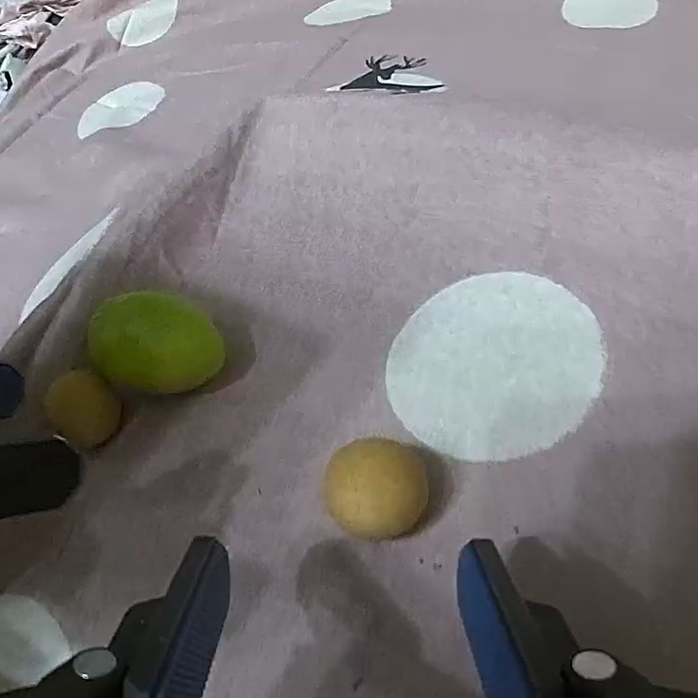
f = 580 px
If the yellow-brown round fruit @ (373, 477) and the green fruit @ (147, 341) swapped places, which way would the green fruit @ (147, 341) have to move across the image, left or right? right
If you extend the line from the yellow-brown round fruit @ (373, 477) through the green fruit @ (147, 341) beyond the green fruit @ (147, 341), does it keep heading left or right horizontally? left
